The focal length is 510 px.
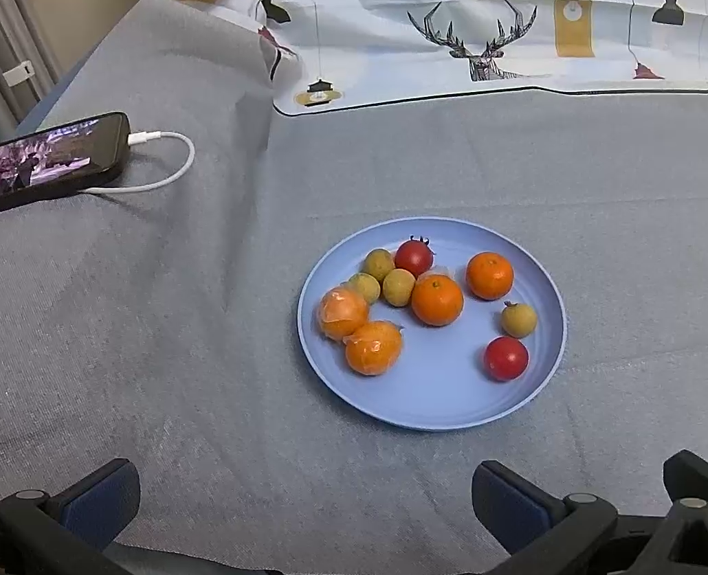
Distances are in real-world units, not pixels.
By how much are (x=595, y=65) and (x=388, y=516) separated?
2.254 ft

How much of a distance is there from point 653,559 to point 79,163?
345 mm

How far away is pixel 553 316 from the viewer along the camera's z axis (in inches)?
14.43

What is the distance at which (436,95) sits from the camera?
629 mm

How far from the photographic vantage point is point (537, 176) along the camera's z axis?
510mm

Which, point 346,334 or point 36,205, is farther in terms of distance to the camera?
point 346,334

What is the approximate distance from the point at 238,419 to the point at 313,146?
1.170 feet

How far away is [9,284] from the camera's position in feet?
0.783

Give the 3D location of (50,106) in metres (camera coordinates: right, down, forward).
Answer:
(-0.263, -0.169, 0.377)

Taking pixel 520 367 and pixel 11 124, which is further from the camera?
pixel 11 124

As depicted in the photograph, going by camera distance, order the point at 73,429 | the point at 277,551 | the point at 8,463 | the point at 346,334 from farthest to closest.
the point at 346,334, the point at 277,551, the point at 73,429, the point at 8,463

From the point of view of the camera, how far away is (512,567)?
0.226ft

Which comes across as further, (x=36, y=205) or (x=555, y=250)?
(x=555, y=250)

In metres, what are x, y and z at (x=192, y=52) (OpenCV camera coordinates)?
(-0.152, -0.235, 0.448)

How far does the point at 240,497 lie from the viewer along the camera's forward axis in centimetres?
27.1

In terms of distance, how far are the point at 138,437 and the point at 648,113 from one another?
2.264 ft

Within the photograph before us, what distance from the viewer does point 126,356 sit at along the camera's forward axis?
0.863 feet

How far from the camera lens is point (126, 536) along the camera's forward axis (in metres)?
0.213

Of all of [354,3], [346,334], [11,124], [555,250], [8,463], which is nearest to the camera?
[8,463]

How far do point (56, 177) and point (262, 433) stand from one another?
218mm

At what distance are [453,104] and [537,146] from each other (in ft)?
0.421

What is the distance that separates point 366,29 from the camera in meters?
0.661

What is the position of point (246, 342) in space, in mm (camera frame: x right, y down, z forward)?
(-80, 40, 373)
